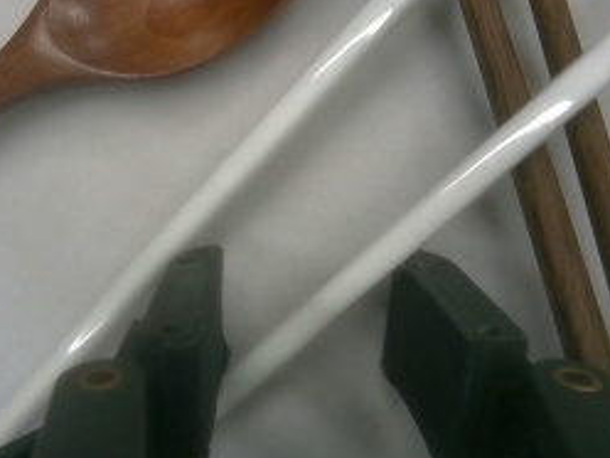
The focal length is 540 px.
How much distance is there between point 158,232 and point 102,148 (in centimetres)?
2.2

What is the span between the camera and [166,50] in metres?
0.11

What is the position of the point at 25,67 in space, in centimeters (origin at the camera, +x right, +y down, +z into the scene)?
(-5.7, -3.3, 10.5)

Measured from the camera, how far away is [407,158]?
11.5cm

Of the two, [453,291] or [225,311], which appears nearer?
[453,291]

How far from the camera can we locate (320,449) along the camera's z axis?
0.11 metres

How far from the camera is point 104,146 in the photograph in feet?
0.37

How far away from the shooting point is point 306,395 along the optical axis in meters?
0.11

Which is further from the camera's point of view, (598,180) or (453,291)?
(598,180)

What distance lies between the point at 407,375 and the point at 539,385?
0.02m

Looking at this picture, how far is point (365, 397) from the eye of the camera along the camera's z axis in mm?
109

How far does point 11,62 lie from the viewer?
10.4cm

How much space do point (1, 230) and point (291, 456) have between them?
0.08 meters

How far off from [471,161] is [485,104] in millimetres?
14

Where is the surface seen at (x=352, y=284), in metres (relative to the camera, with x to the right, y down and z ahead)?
(0.009, 0.011, 0.110)

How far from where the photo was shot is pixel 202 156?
11.4 centimetres

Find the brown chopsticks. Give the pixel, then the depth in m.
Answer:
(549, 210), 0.099 m
